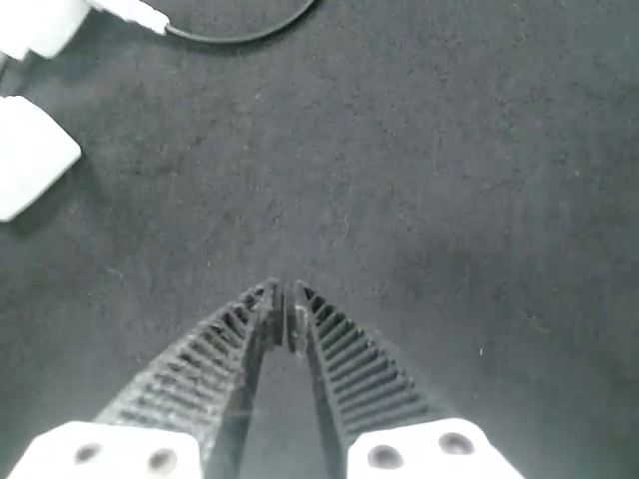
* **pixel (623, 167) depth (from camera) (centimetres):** 20.4
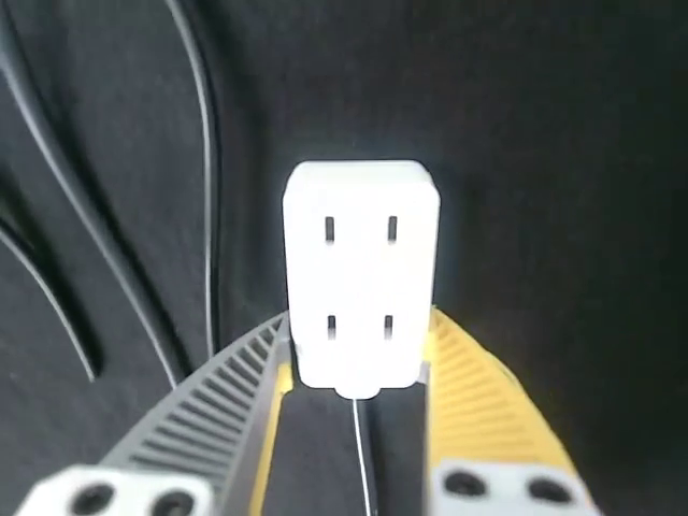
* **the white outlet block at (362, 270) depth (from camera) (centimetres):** 9.8
